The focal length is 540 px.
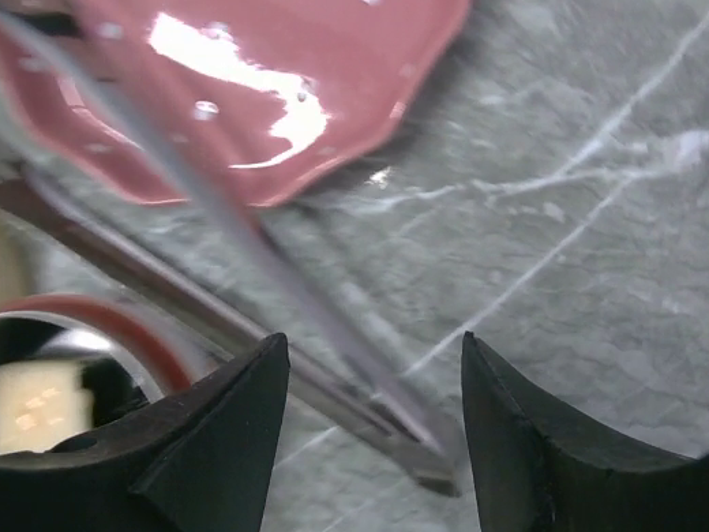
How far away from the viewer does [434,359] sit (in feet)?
0.708

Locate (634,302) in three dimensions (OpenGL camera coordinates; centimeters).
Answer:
(11.0, -1.4, -20.2)

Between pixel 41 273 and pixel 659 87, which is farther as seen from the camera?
pixel 41 273

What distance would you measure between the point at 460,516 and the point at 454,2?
198 millimetres

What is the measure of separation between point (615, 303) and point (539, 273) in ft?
0.105

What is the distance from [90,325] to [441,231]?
0.130 meters

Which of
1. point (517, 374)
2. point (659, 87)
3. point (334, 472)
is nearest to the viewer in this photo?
point (517, 374)

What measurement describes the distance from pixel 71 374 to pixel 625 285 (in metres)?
0.216

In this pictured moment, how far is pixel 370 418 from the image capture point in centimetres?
22.1

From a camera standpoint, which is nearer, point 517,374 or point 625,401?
point 517,374

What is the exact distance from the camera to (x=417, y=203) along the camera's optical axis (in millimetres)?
215

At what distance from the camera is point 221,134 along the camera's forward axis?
0.218m

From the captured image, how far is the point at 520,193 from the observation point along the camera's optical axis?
0.208 m

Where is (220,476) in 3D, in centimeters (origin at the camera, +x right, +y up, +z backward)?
(-2.3, -3.6, -9.2)

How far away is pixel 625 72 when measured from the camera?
0.200 m

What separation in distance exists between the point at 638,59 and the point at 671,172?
4.5 cm

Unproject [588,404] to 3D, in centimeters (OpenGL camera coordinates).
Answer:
(9.3, -5.5, -20.6)

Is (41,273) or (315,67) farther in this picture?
(41,273)

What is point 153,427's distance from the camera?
84 millimetres

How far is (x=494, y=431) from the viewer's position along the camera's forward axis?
93 mm

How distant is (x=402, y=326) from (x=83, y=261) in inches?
5.48

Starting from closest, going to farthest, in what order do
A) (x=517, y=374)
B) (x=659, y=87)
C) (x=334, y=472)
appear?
(x=517, y=374), (x=659, y=87), (x=334, y=472)

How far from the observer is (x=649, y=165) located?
0.199m
